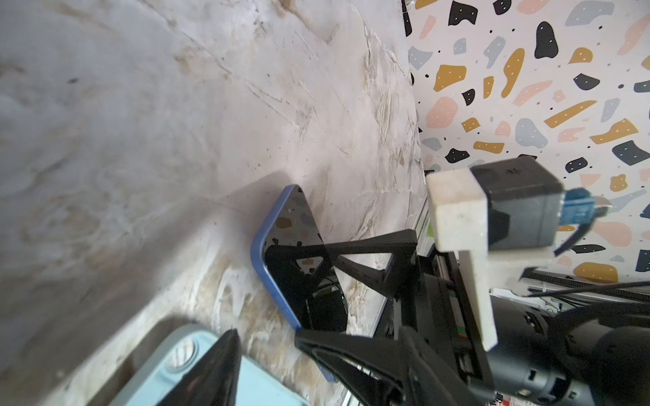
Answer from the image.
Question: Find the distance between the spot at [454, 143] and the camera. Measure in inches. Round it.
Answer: It's 19in away.

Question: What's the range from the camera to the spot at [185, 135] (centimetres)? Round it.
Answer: 12cm or so.

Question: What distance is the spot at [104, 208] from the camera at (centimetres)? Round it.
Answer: It's 9cm away.

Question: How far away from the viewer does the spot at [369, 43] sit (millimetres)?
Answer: 266mm or so.

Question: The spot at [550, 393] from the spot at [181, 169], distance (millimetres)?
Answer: Roughly 238mm in a straight line.

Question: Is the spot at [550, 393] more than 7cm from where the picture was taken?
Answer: Yes

